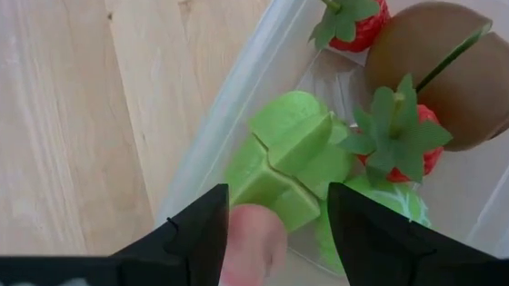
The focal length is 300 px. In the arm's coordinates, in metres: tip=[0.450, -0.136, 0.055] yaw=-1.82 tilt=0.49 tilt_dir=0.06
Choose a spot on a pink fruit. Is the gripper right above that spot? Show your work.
Pink fruit: at (257, 232)
Spot straight below the gripper: (279, 193)
Error right in the image ≈ -0.008 m
Error up in the image ≈ -0.014 m
Image right, in the arm's axes = (cos(yaw), sin(yaw)) = (cos(-1.82), sin(-1.82)) = (-0.247, -0.969)
Image up, in the arm's axes = (-sin(yaw), cos(yaw)) = (0.969, -0.247)
Move = error right * image right + error up * image up = -0.008 * (-0.247, -0.969) + (-0.014) * (0.969, -0.247) = (-0.012, 0.011) m
New position = tip + move = (0.450, -0.136) + (-0.012, 0.011) = (0.438, -0.125) m
Length of the move = sqrt((-0.012)^2 + 0.011^2) = 0.016 m
Lined up (within 0.02 m)? 0.016 < 0.02, so yes
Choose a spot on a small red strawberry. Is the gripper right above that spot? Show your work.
Small red strawberry: at (355, 16)
Spot straight below the gripper: (279, 193)
Error right in the image ≈ 0.034 m
Error up in the image ≈ 0.079 m
Image right, in the arm's axes = (cos(yaw), sin(yaw)) = (cos(-1.82), sin(-1.82)) = (-0.247, -0.969)
Image up, in the arm's axes = (-sin(yaw), cos(yaw)) = (0.969, -0.247)
Move = error right * image right + error up * image up = 0.034 * (-0.247, -0.969) + 0.079 * (0.969, -0.247) = (0.068, -0.052) m
New position = tip + move = (0.450, -0.136) + (0.068, -0.052) = (0.518, -0.188) m
Length of the move = sqrt(0.068^2 + (-0.052)^2) = 0.086 m
Lined up (within 0.02 m)? 0.086 >= 0.02, so no
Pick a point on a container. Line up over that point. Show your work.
Container: at (479, 192)
Spot straight below the gripper: (279, 193)
Error right in the image ≈ 0.100 m
Error up in the image ≈ -0.001 m
Image right, in the arm's axes = (cos(yaw), sin(yaw)) = (cos(-1.82), sin(-1.82)) = (-0.247, -0.969)
Image up, in the arm's axes = (-sin(yaw), cos(yaw)) = (0.969, -0.247)
Move = error right * image right + error up * image up = 0.100 * (-0.247, -0.969) + (-0.001) * (0.969, -0.247) = (-0.026, -0.097) m
New position = tip + move = (0.450, -0.136) + (-0.026, -0.097) = (0.424, -0.233) m
Length of the move = sqrt((-0.026)^2 + (-0.097)^2) = 0.100 m
Already lined up (within 0.02 m)? 0.100 >= 0.02, so no
